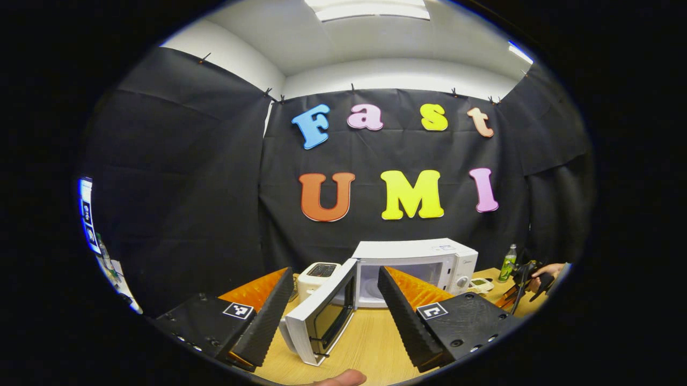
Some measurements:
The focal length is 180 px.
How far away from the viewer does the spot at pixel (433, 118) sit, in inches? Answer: ~33.7 in
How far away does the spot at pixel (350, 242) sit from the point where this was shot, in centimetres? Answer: ~83.0 cm
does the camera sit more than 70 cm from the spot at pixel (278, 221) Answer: yes
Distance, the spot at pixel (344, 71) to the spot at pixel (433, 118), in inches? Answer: ~49.9 in
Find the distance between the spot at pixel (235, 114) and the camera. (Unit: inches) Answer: ~29.9 in
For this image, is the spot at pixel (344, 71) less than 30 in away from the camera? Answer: no
